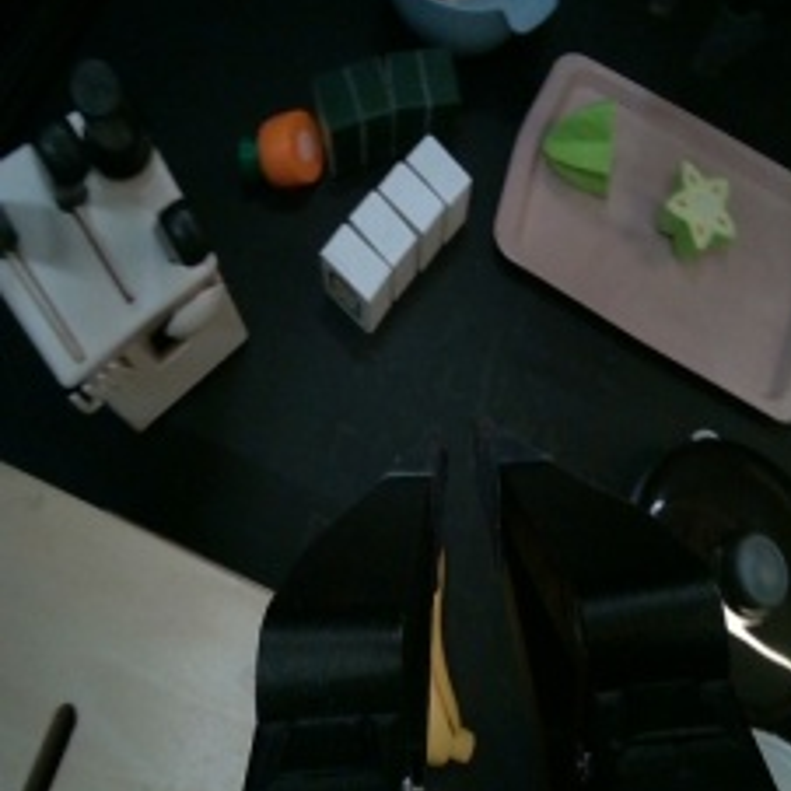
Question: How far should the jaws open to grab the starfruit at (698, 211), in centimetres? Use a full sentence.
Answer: For the starfruit at (698, 211), the width is 4.0 centimetres.

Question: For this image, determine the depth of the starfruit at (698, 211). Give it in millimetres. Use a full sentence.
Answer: In camera coordinates, the starfruit at (698, 211) has a depth of 331 millimetres.

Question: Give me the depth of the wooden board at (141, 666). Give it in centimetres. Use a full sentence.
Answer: Measured from the camera, the wooden board at (141, 666) is 17.7 centimetres away.

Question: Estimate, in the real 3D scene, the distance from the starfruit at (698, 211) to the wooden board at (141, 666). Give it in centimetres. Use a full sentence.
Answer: The estimated distance from the wooden board at (141, 666) to the starfruit at (698, 211) is 32.8 centimetres.

